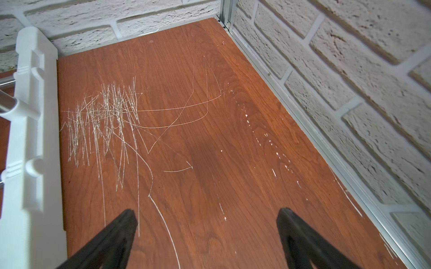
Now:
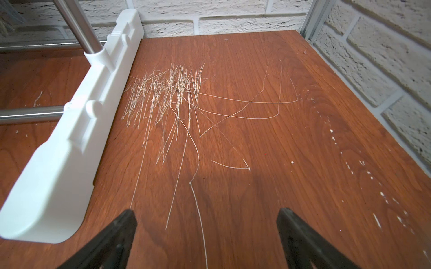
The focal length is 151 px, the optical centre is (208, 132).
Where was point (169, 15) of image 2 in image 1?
[80, 24]
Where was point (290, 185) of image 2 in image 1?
[222, 168]
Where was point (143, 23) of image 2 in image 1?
[51, 39]
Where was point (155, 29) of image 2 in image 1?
[69, 42]
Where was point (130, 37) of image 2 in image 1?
[42, 68]
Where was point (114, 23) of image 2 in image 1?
[13, 48]
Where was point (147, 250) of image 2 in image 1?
[129, 256]
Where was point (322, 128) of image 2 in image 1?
[240, 115]
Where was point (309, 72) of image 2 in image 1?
[229, 63]
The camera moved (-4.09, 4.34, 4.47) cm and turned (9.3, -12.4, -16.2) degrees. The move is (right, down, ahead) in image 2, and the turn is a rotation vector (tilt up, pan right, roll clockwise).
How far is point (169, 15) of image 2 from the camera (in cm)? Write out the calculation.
Match in image 1: (80, 24)
Lens distortion: small, but non-square pixels can throw off triangulation
Depth by eye ≈ 34.6 cm
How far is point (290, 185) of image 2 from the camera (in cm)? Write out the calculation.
Match in image 1: (222, 168)
Lens distortion: small
With the camera's turn undone = (222, 168) rotated by (-9.3, 12.4, 16.2) degrees = (242, 205)
Disparity in x = 242 − 290 = -48 px
Pixels from centre = 242 − 208 = 34 px
Depth = (focal length × move right − pixels from centre × move ahead) ÷ disparity = (151 × (-4.09) − 34 × 4.47) ÷ (-48) = (-617.59 − 151.98) ÷ (-48) = -769.57 ÷ (-48) = 16.0 cm
